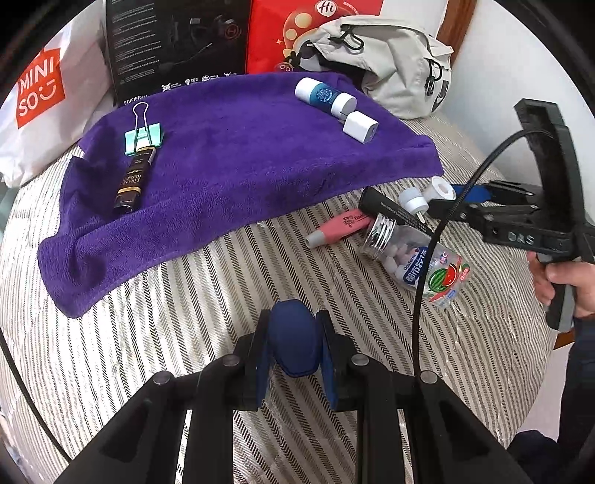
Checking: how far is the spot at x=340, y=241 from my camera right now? 16.2 cm
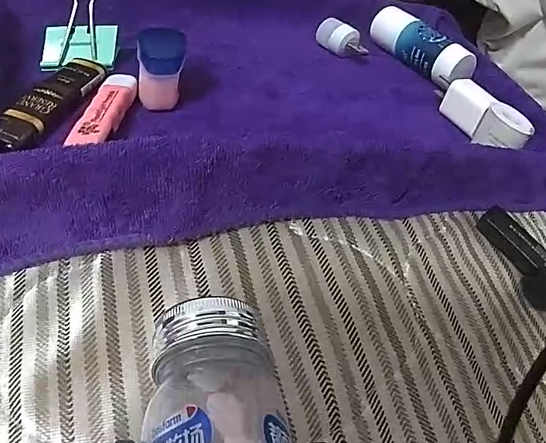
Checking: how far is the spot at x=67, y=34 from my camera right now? 23.4 cm
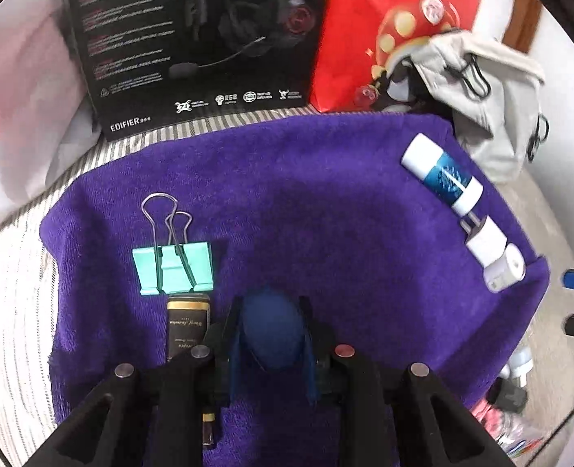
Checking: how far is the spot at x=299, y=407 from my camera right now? 10.3 cm
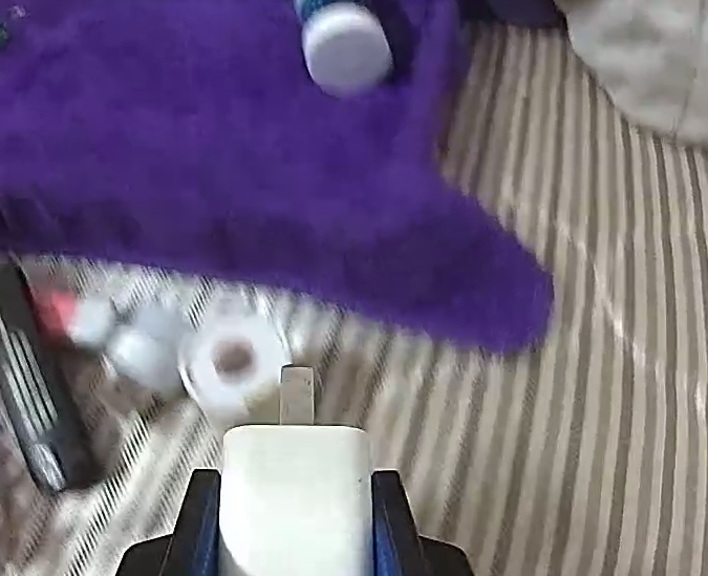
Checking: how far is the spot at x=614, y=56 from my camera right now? 25.8 cm
